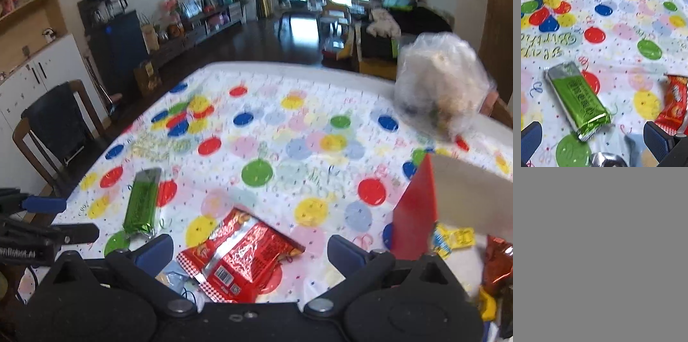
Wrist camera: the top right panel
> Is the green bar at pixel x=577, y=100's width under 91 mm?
Yes.
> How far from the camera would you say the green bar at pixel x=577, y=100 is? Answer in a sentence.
The image puts the green bar at pixel x=577, y=100 at a depth of 260 mm.
